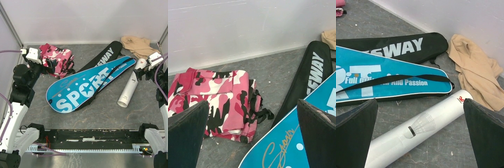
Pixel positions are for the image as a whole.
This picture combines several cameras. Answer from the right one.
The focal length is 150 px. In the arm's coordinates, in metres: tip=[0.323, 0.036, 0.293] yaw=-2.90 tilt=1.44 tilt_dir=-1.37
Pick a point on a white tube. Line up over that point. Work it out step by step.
White tube: at (421, 129)
Going straight down, the gripper lands at: (394, 142)
Error right in the image: about 0.062 m
Error up in the image: about 0.033 m
Image right, in the arm's axes = (cos(yaw), sin(yaw)) = (cos(-2.90), sin(-2.90)) = (-0.971, -0.239)
Image up, in the arm's axes = (-sin(yaw), cos(yaw)) = (0.239, -0.971)
Move = error right * image right + error up * image up = 0.062 * (-0.971, -0.239) + 0.033 * (0.239, -0.971) = (-0.052, -0.047) m
Goal = tip + move = (0.323, 0.036) + (-0.052, -0.047) = (0.271, -0.011) m
Distance to move = sqrt((-0.052)^2 + (-0.047)^2) = 0.070 m
Already lined up (within 0.02 m)? 0.070 >= 0.02, so no
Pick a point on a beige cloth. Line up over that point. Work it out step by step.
Beige cloth: at (475, 70)
Going straight down, the gripper lands at: (394, 142)
Error right in the image: about 0.267 m
Error up in the image: about 0.261 m
Image right, in the arm's axes = (cos(yaw), sin(yaw)) = (cos(-2.90), sin(-2.90)) = (-0.971, -0.239)
Image up, in the arm's axes = (-sin(yaw), cos(yaw)) = (0.239, -0.971)
Move = error right * image right + error up * image up = 0.267 * (-0.971, -0.239) + 0.261 * (0.239, -0.971) = (-0.197, -0.317) m
Goal = tip + move = (0.323, 0.036) + (-0.197, -0.317) = (0.126, -0.281) m
Distance to move = sqrt((-0.197)^2 + (-0.317)^2) = 0.373 m
Already lined up (within 0.02 m)? 0.373 >= 0.02, so no
